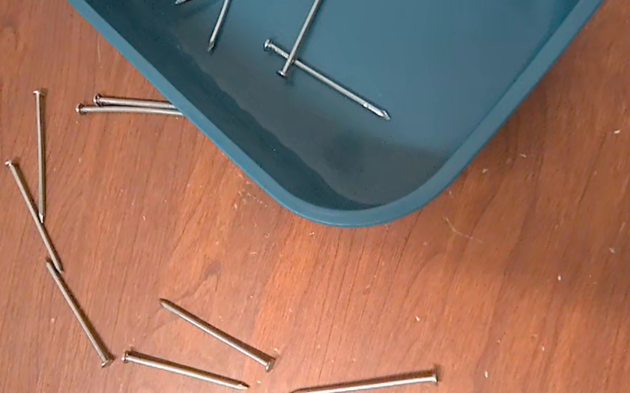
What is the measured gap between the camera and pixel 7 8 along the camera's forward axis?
0.330 meters

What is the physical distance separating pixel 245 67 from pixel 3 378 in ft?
0.744

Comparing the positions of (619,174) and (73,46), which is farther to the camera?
(73,46)

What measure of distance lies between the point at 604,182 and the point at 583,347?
68 mm

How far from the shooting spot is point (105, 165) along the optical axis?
29.5cm

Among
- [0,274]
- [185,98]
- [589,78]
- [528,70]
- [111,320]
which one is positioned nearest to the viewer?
[528,70]

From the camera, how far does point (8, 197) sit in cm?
31.1

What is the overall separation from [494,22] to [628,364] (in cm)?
15.3

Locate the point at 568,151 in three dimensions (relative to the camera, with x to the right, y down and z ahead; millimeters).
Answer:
(112, -17, 229)

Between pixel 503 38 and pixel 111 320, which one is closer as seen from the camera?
pixel 503 38

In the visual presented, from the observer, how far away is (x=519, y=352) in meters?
0.221

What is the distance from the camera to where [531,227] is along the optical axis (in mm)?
228

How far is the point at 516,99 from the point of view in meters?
0.169

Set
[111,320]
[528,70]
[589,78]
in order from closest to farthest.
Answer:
[528,70] → [589,78] → [111,320]

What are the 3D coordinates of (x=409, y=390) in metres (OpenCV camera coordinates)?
(0.045, 0.087, 0.231)

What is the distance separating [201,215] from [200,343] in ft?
0.213

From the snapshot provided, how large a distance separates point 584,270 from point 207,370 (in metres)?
0.189

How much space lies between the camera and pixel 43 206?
0.302m

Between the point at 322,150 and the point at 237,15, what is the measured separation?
8.4 centimetres

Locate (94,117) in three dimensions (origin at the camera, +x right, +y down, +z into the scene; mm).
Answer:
(-129, -41, 301)

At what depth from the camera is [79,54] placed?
1.016 ft

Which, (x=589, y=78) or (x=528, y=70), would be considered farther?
(x=589, y=78)

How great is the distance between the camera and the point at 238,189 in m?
0.270
